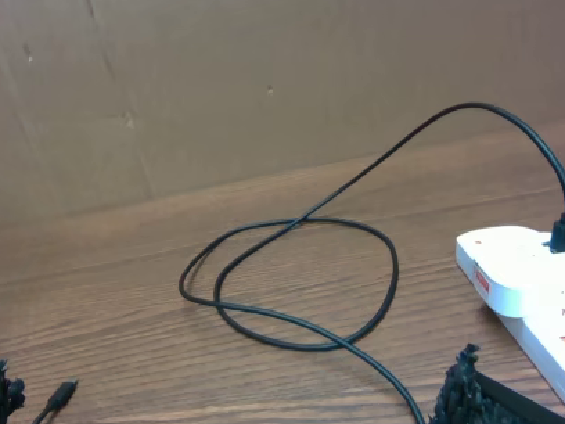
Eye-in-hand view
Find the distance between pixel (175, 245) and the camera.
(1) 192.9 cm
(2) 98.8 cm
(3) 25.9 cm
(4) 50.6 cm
4
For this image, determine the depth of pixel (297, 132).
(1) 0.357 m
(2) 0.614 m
2
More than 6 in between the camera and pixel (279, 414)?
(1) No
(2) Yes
2
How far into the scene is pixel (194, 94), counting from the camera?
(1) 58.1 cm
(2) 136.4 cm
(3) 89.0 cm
1
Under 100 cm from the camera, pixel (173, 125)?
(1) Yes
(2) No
1
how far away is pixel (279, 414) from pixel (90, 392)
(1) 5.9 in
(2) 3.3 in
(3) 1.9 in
1
